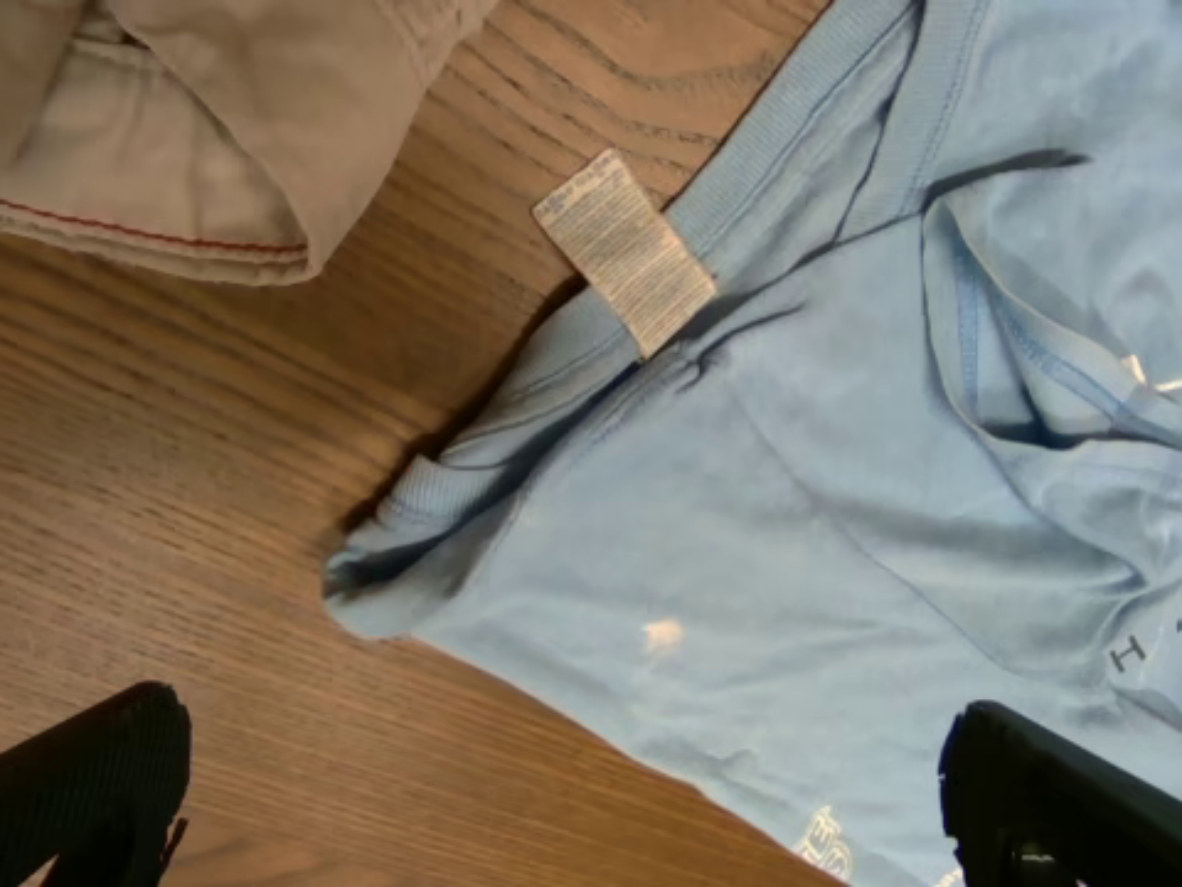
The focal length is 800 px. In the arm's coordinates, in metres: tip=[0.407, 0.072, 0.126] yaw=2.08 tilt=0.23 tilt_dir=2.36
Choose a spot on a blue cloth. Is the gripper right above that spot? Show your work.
Blue cloth: at (959, 481)
Where the gripper would land: (461, 386)
Gap right in the picture ~ 0.154 m
Gap up in the picture ~ -0.038 m
Picture right, in the arm's axes = (cos(yaw), sin(yaw)) = (cos(2.08), sin(2.08)) = (-0.487, 0.873)
Picture up, in the arm's axes = (-sin(yaw), cos(yaw)) = (-0.873, -0.487)
Move = gap right * picture right + gap up * picture up = 0.154 * (-0.487, 0.873) + (-0.038) * (-0.873, -0.487) = (-0.042, 0.153) m
New position = tip + move = (0.407, 0.072) + (-0.042, 0.153) = (0.365, 0.225) m
Length of the move = sqrt((-0.042)**2 + 0.153**2) = 0.159 m
Lined up (within 0.02 m)? 0.159 >= 0.02, so no
